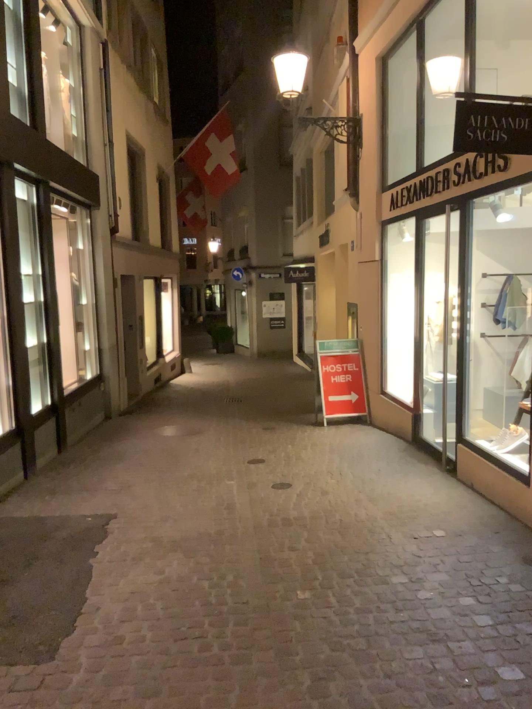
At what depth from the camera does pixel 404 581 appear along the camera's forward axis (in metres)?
3.36

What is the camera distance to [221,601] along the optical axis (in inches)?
126

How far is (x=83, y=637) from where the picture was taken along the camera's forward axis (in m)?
2.88

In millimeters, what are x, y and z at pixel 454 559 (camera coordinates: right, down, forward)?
(1161, 1304, 3625)

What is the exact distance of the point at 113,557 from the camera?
3.81 meters

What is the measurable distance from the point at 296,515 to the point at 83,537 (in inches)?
61.6

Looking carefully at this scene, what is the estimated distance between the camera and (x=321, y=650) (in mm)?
2729

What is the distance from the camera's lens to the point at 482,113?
350 centimetres

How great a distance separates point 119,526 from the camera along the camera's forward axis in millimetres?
4344

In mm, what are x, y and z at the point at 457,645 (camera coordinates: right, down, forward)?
(885, 1375, 2723)

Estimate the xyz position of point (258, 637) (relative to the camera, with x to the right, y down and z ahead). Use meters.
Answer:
(-0.03, 1.40, 2.86)

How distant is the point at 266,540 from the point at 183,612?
1.06 metres

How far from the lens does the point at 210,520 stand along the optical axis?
4.44 m

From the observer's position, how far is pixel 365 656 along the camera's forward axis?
8.75 ft
